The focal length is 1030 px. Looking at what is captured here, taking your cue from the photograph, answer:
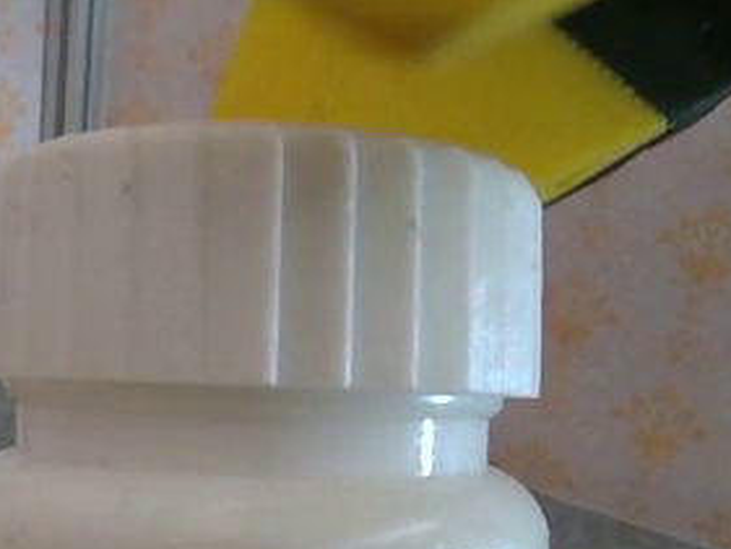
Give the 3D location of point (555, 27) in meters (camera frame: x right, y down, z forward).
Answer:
(0.023, -0.030, 0.133)

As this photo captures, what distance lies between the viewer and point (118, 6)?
78.8 cm

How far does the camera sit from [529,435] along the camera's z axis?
2.424 ft

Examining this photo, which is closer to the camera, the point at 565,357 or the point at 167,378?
the point at 167,378

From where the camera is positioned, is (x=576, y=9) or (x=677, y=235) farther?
(x=677, y=235)

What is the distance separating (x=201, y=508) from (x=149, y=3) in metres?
0.771

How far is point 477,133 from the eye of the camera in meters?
0.128

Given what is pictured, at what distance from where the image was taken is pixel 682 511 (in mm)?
710

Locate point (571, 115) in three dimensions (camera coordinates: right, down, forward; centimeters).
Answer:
(2.5, -1.9, 13.1)

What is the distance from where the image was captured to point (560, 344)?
2.360 ft

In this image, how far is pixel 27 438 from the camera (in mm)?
63

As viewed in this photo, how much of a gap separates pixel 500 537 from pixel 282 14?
0.267ft

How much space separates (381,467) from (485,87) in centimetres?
7.8

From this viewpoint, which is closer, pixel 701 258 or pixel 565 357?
pixel 701 258

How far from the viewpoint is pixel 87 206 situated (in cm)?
5.9

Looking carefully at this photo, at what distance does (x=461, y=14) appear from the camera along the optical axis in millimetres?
47
